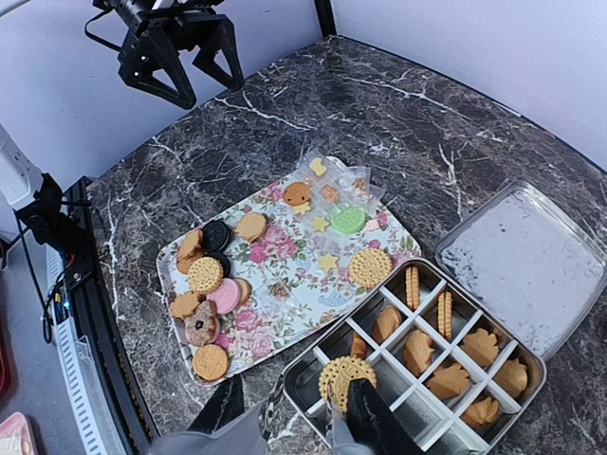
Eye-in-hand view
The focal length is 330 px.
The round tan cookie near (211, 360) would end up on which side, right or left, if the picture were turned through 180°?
right
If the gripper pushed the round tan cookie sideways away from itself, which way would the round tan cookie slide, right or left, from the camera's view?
left
